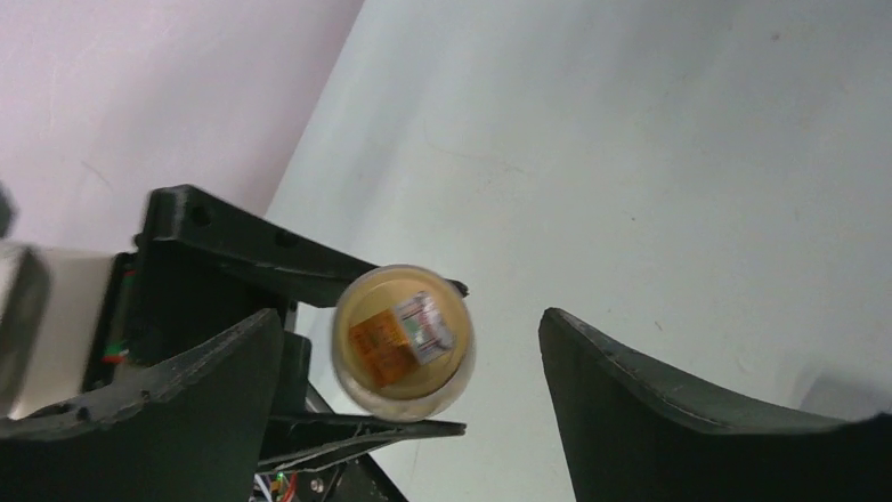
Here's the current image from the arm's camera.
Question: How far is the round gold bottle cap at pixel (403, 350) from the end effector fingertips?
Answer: 1.1 cm.

